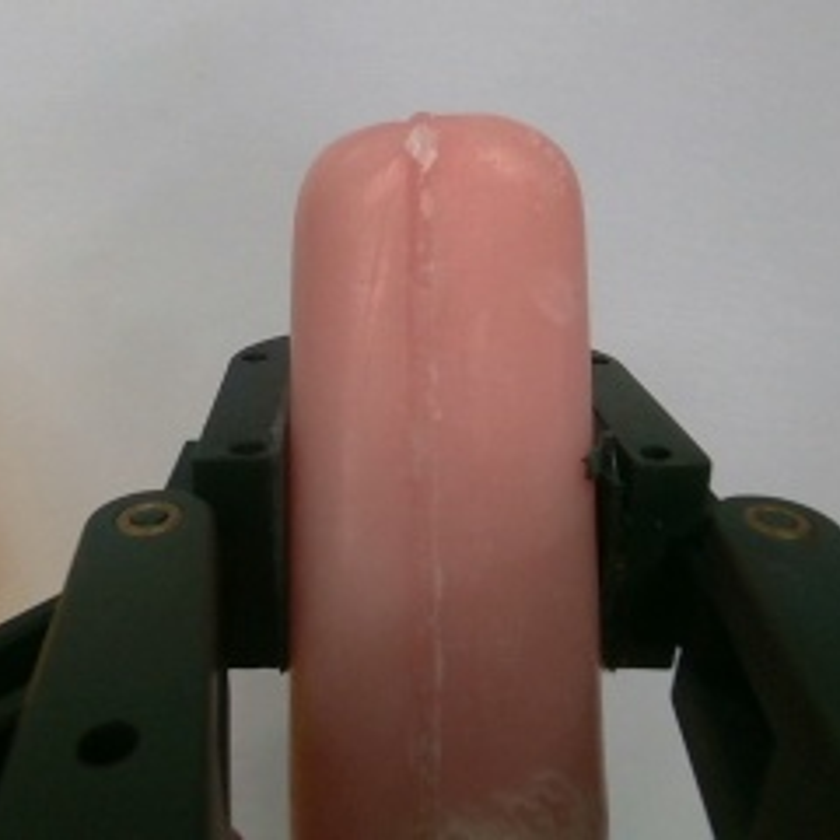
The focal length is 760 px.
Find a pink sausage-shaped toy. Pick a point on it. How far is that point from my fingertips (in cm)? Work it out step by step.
Where the fingertips would meet: pixel (404, 387), depth ≈ 10.8 cm
Pink sausage-shaped toy: pixel (439, 386), depth ≈ 7.8 cm
Forward = object depth - fingertip depth = 7.8 - 10.8 = -3.0 cm
Right of the fingertips ≈ 0.2 cm
Down from the fingertips ≈ 0.1 cm
Straight-line distance = √(forward² + right² + down²) = √((-3.0)² + 0.2² + 0.1²) = 3.0 cm
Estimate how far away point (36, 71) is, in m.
0.212
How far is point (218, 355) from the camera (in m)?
0.196
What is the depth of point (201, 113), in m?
0.211
